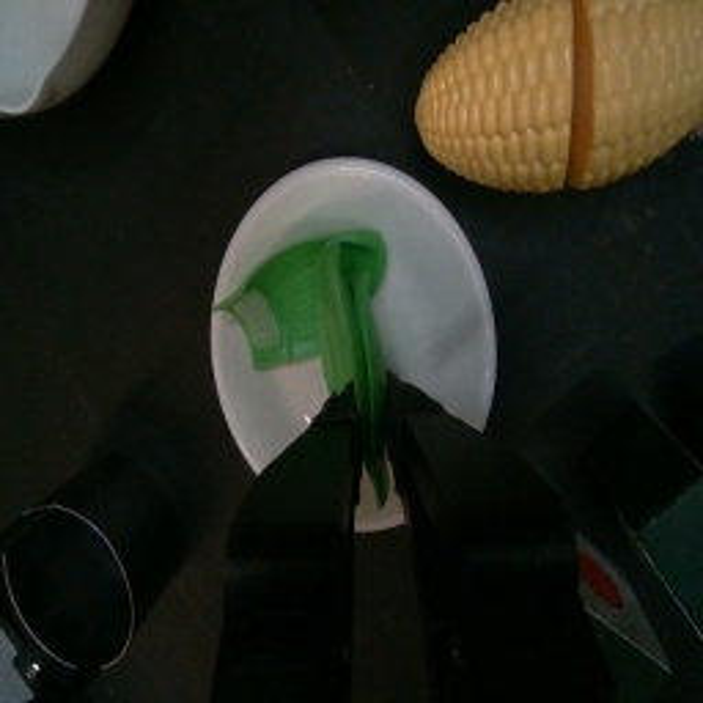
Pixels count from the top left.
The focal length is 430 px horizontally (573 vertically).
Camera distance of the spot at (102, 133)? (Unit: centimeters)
19.3 cm.
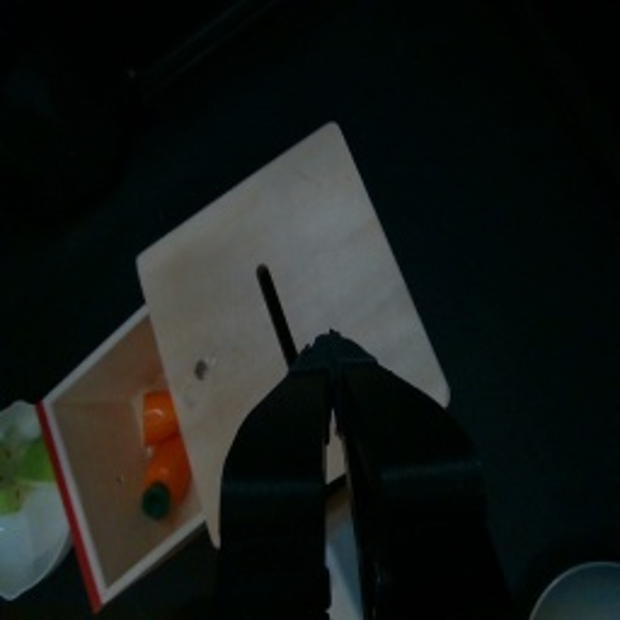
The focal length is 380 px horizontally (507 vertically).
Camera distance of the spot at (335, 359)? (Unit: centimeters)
12.0 cm.
